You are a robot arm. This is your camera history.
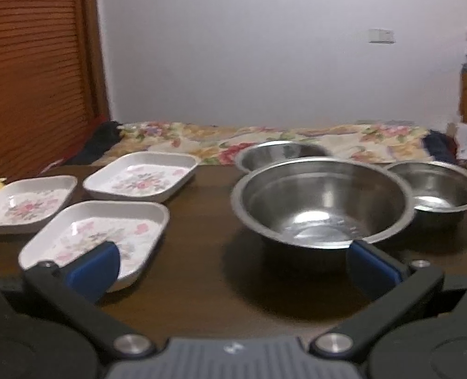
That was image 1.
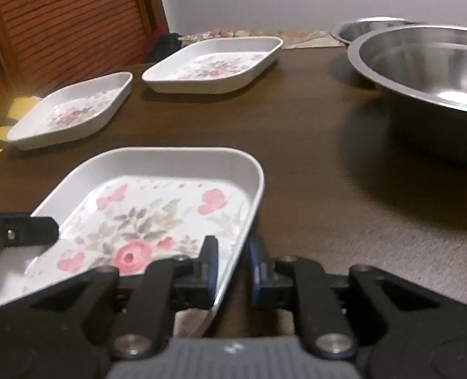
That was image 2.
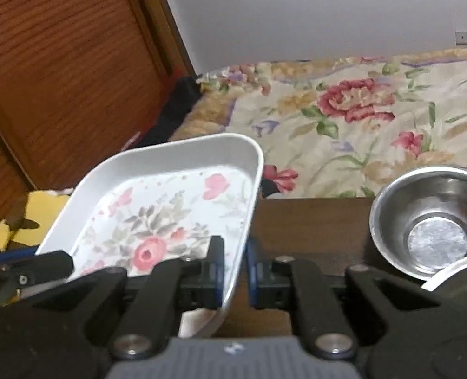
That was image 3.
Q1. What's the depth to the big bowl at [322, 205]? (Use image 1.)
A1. around 0.38 metres

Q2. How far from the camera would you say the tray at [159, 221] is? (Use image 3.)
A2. around 0.19 metres

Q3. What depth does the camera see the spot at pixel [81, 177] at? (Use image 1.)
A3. around 0.54 metres

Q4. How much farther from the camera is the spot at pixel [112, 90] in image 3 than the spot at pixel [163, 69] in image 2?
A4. 0.68 metres

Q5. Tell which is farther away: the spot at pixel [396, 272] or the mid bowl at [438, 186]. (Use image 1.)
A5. the mid bowl at [438, 186]

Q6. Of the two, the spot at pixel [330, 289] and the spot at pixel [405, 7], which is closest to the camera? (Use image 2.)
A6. the spot at pixel [330, 289]

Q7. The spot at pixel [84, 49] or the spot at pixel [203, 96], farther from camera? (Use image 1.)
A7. the spot at pixel [203, 96]

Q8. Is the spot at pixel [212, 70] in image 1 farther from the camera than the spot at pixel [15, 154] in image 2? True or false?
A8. true

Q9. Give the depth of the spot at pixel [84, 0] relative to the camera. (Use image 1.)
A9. around 1.23 metres

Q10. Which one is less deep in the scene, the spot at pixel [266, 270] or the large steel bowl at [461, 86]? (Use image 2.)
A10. the spot at pixel [266, 270]

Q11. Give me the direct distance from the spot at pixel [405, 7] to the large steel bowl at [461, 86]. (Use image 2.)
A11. around 1.95 metres

